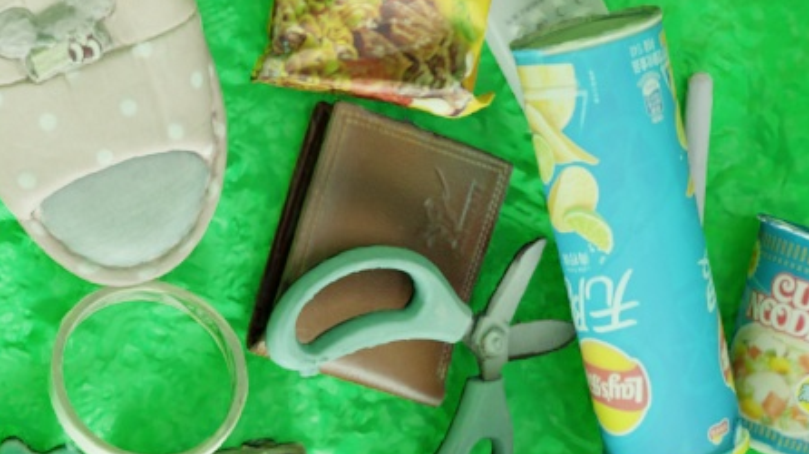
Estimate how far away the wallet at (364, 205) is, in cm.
76.4
